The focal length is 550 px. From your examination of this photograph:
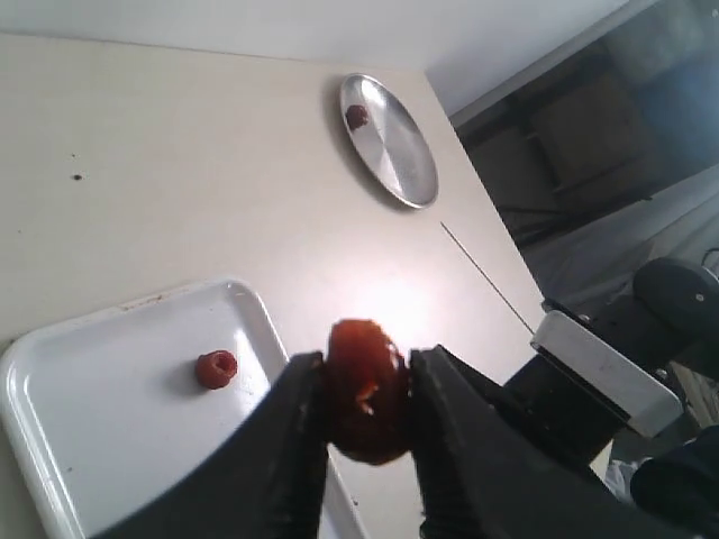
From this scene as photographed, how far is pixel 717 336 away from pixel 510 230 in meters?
2.274

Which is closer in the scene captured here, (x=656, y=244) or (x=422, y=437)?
(x=422, y=437)

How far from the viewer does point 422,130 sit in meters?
0.875

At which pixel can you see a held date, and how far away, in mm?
(366, 389), 111 mm

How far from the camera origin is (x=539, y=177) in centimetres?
341.8

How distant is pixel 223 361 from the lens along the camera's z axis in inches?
15.12

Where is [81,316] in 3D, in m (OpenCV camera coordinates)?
(-0.168, 0.043, 0.339)

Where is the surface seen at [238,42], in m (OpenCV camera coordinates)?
(-0.119, -0.202, 0.556)

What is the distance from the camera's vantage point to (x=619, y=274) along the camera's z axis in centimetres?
208.6

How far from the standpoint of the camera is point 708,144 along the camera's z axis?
2860 mm

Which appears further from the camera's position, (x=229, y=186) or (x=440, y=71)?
(x=440, y=71)

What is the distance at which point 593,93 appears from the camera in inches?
124.32

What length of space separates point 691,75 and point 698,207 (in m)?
1.159

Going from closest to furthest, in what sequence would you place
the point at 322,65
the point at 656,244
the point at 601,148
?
the point at 322,65 → the point at 656,244 → the point at 601,148

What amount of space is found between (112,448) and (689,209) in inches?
88.36

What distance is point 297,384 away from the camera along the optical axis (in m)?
0.099

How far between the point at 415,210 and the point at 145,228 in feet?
1.350

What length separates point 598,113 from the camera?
3182 mm
